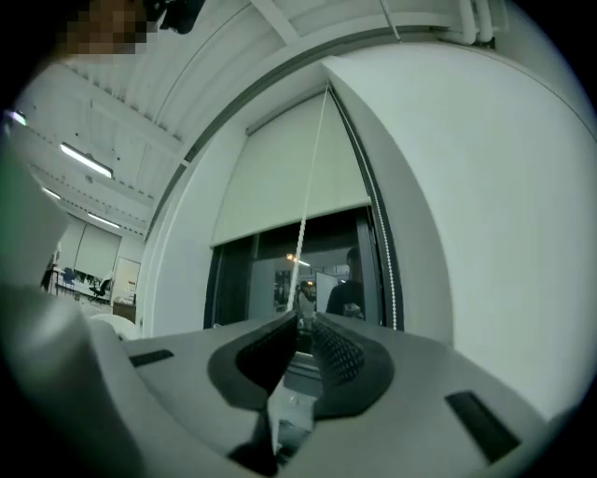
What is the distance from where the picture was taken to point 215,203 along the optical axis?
2.328 ft

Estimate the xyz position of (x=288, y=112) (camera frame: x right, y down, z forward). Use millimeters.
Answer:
(-76, -867, 774)

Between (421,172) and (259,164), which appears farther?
(259,164)

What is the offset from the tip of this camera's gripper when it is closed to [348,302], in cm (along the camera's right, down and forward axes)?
(13.5, 11.4, 23.7)

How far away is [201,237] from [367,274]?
2.423 ft

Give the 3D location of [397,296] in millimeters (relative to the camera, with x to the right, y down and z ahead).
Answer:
(202, 119, 245)

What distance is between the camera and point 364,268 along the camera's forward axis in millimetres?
330

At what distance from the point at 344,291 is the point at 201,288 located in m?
0.655

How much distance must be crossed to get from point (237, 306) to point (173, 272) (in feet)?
1.102

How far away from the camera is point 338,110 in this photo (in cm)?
53.6

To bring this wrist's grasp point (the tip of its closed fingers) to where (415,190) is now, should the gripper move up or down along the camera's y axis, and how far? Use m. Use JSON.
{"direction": "up", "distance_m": 0.095}

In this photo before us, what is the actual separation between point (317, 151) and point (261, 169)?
0.977 feet

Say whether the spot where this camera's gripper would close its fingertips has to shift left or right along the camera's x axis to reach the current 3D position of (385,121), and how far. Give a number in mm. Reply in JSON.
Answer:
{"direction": "right", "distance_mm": 106}

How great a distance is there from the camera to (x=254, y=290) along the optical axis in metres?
0.521

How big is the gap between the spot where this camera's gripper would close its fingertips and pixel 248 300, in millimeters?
497

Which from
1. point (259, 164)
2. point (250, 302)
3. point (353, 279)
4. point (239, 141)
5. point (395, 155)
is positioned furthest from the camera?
point (239, 141)

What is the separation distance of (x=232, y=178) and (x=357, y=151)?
71.4 centimetres

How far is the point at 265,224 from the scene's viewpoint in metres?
0.495

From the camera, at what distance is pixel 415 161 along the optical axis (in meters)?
0.091

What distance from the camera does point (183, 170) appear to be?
1351 millimetres

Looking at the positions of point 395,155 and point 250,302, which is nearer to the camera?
point 395,155

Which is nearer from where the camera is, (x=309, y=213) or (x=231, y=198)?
(x=309, y=213)

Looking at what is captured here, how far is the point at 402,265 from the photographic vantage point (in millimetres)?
242

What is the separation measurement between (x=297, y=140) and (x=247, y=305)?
763 mm

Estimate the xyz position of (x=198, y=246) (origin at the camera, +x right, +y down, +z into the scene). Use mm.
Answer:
(-506, 36, 613)

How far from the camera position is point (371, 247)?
1.109ft

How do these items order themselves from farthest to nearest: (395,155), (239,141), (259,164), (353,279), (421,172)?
(239,141) → (259,164) → (353,279) → (395,155) → (421,172)
